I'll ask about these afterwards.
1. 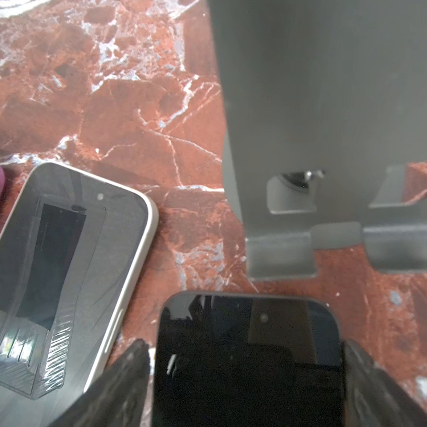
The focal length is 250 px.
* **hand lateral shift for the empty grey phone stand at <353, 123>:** right: 2.3 cm
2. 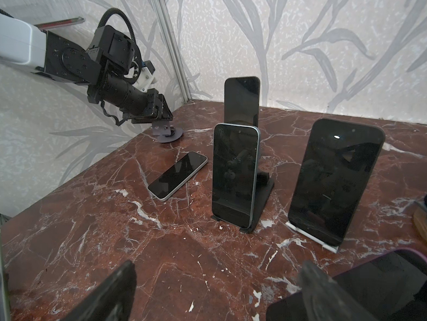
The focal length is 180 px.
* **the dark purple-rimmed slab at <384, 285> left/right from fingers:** right: 10.8 cm
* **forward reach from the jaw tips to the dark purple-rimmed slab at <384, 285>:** 0.8 cm
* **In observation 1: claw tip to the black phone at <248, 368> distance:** 0.7 cm
